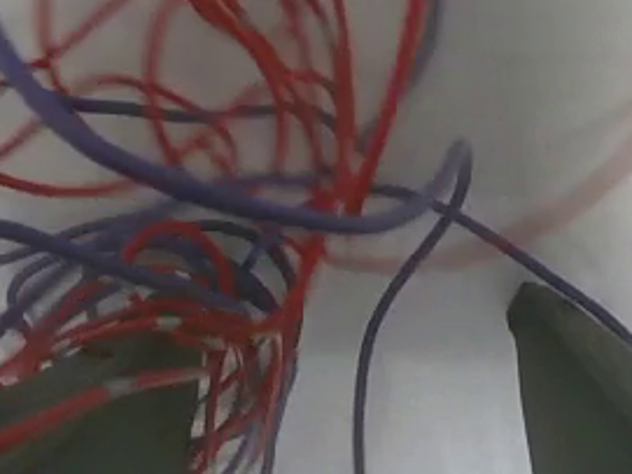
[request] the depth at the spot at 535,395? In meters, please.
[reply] 0.131m.
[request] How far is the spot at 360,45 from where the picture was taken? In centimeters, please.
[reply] 13.5cm.
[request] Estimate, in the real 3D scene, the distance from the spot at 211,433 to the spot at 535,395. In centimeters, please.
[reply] 6.3cm.
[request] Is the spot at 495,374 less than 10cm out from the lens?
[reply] No.
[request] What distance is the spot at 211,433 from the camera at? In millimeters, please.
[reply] 167mm.
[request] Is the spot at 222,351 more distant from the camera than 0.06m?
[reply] Yes.
